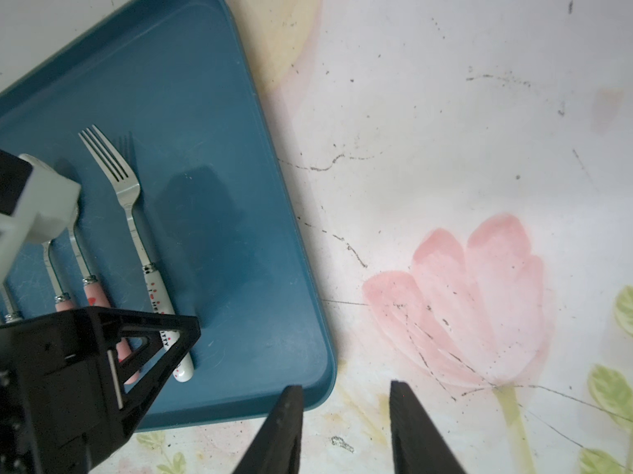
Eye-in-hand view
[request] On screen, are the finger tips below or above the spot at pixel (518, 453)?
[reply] above
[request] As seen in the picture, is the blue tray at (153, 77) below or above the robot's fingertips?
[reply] above
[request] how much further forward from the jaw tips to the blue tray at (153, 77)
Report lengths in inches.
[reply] 6.0
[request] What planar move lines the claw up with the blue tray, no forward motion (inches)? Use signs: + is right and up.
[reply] (-5.2, 3.8)
